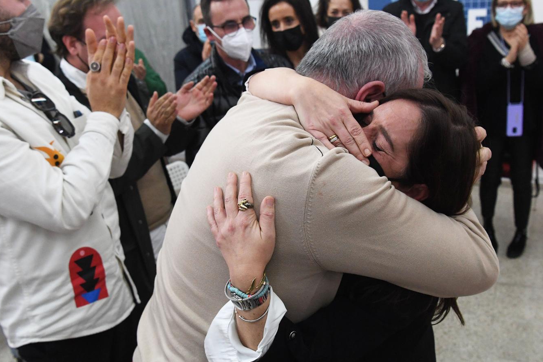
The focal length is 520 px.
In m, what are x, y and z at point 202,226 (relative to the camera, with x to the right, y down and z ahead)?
(-0.12, 0.08, 0.95)

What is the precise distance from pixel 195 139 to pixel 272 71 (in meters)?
1.19

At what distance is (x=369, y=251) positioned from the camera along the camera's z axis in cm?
83

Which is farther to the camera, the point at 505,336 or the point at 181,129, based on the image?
the point at 505,336

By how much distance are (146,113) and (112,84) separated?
22.0 inches

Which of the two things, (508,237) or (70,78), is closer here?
(70,78)

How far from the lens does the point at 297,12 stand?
8.97 ft

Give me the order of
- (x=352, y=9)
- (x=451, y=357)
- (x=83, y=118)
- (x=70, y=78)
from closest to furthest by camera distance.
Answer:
(x=83, y=118) < (x=70, y=78) < (x=451, y=357) < (x=352, y=9)

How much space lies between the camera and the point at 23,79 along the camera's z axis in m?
1.62

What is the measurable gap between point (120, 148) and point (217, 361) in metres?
1.00

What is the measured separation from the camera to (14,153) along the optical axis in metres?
1.28

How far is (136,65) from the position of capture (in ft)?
8.39

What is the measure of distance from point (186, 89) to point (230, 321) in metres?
1.41

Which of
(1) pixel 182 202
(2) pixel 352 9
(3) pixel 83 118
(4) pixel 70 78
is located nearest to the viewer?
(1) pixel 182 202

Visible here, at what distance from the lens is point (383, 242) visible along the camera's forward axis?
0.83 m

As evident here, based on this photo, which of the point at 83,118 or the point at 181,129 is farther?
the point at 181,129

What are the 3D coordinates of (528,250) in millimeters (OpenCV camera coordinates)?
(1742, 467, 3446)

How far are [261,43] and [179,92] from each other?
1023mm

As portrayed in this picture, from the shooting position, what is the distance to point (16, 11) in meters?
1.51

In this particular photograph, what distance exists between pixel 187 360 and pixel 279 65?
183 cm

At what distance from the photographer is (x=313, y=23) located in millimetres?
2784

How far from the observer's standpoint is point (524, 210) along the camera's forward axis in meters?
3.36

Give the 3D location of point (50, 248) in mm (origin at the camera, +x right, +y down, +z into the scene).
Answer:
(-597, 183, 1435)
